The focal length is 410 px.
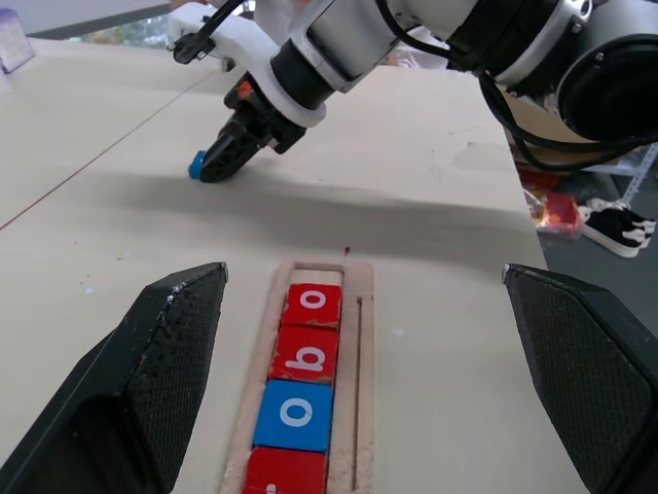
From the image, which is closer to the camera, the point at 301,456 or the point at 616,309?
the point at 616,309

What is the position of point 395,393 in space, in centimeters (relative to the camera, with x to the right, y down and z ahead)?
(3.2, 6.8, 19.4)

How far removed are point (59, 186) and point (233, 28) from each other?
182 millimetres

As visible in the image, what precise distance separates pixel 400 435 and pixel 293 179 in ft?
0.733

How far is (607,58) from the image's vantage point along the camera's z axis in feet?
0.691

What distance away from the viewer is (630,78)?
0.694ft

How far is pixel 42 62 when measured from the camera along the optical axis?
54.8 cm

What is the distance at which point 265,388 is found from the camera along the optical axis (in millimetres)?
187

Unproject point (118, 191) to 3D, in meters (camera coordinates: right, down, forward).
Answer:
(-0.163, -0.046, 0.314)

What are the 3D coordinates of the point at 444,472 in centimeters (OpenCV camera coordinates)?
(4.8, 9.1, 16.6)

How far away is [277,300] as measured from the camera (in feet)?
0.775

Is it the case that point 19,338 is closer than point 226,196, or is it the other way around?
point 19,338

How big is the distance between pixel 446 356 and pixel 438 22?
0.190m

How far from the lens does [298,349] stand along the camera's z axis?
205 mm

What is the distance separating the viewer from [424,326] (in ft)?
0.746

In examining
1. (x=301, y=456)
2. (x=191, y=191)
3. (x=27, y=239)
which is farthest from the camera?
(x=191, y=191)

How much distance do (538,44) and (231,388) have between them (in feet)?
0.815

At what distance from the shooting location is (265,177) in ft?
1.118

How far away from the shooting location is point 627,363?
0.062 m

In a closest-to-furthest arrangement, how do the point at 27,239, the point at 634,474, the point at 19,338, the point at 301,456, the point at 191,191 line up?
the point at 634,474, the point at 301,456, the point at 19,338, the point at 27,239, the point at 191,191

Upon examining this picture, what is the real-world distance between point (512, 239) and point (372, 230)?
4.03 inches

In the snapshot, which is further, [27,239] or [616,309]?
[27,239]

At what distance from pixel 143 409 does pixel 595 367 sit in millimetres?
74
